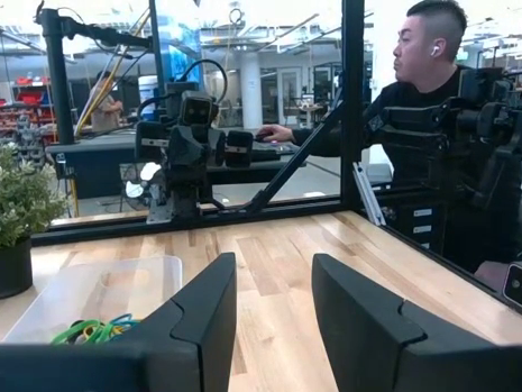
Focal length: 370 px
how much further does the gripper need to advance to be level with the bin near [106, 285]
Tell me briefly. Still 258 mm.
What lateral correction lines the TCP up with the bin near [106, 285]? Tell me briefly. Just about 165 mm left.
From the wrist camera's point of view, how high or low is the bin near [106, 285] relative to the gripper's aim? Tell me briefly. Target offset 170 mm down.
